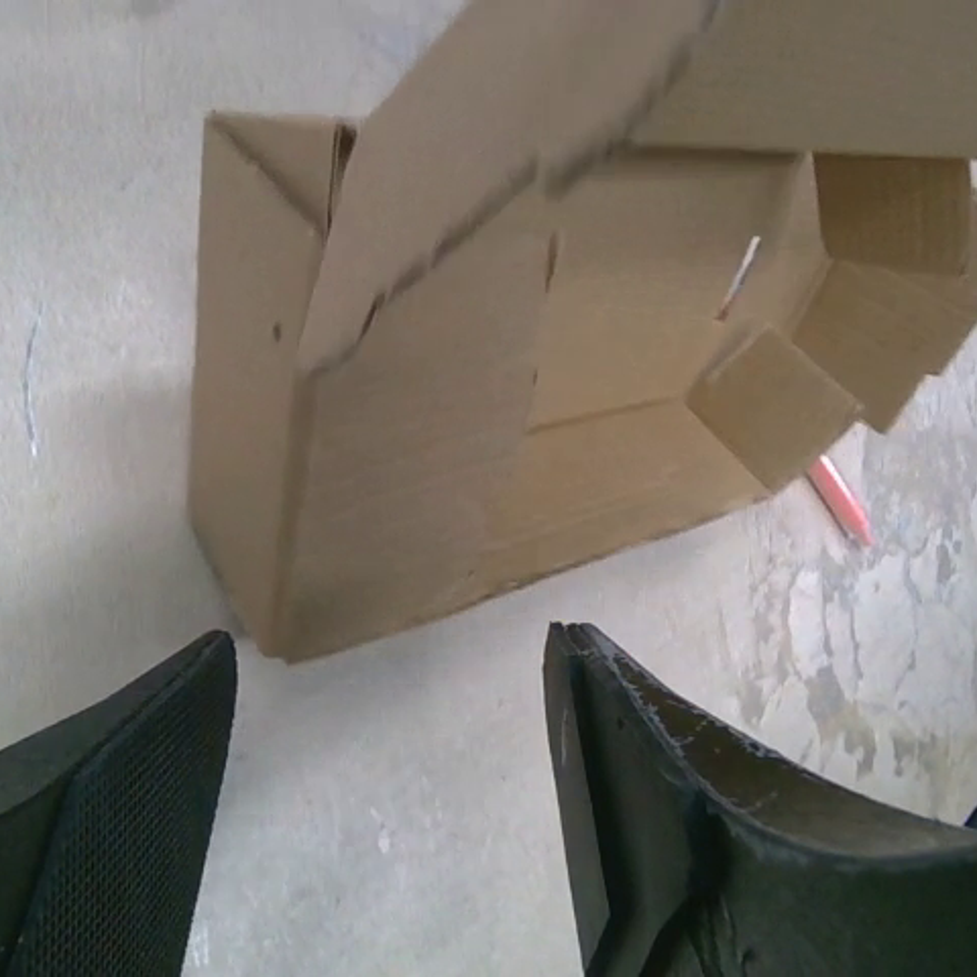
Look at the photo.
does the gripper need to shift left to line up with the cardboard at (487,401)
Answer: no
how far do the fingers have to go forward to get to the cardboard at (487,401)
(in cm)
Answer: 3.6 centimeters
